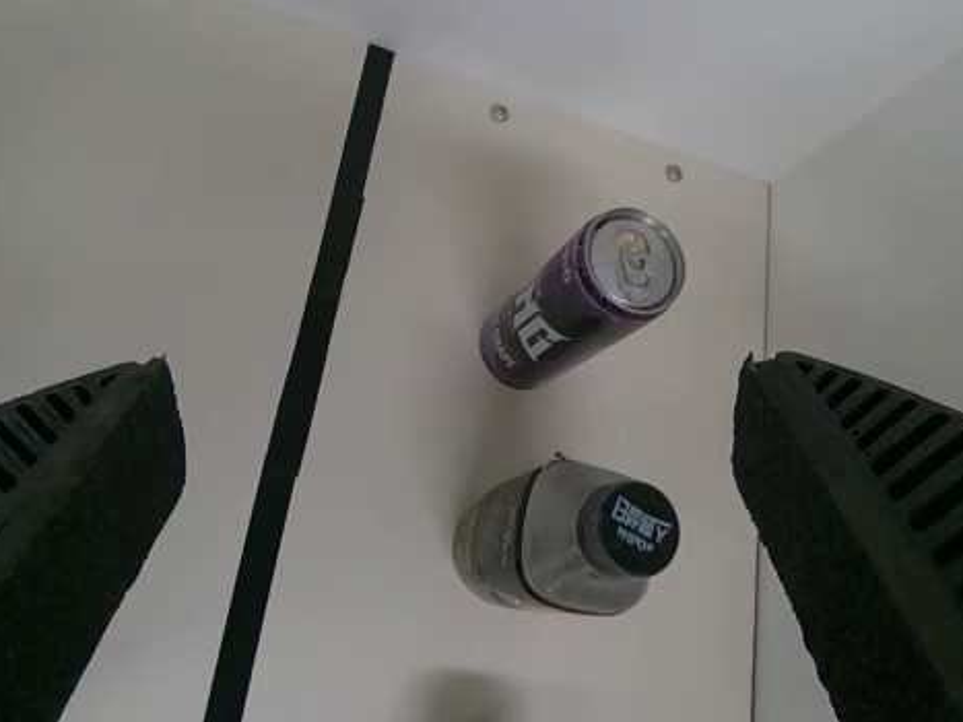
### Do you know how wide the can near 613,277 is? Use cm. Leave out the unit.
5

